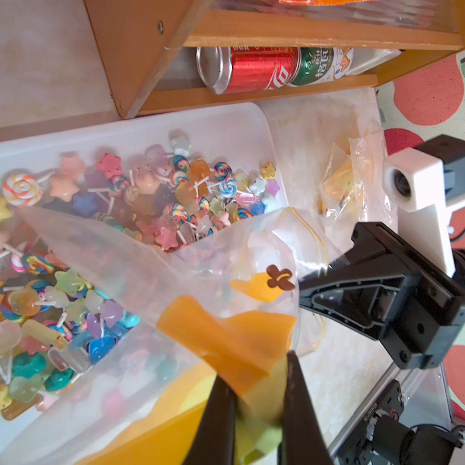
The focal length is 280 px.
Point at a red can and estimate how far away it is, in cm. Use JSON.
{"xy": [236, 69], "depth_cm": 28.8}
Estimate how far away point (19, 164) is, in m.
0.244
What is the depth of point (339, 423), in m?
0.482
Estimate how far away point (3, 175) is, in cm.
23.8
